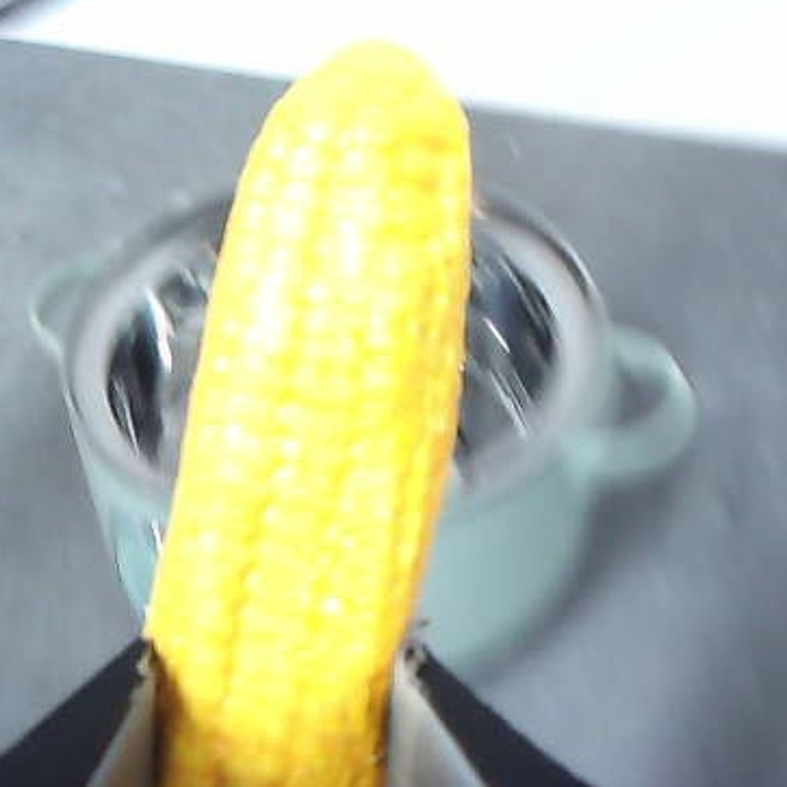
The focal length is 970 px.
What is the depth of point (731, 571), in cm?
48.2
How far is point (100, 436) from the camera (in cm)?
41.4
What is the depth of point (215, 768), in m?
0.12
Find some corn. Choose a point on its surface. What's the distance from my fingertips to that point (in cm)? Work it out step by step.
Where the fingertips would meet: pixel (291, 708), depth ≈ 12.3 cm
Corn: pixel (326, 378), depth ≈ 11.3 cm
Ahead = object depth - fingertip depth = 11.3 - 12.3 = -1.0 cm
Right of the fingertips ≈ 0.4 cm
Down from the fingertips ≈ -4.1 cm
Straight-line distance = sqrt(ahead^2 + right^2 + down^2) = sqrt((-1.0)^2 + 0.4^2 + (-4.1)^2) = 4.2 cm
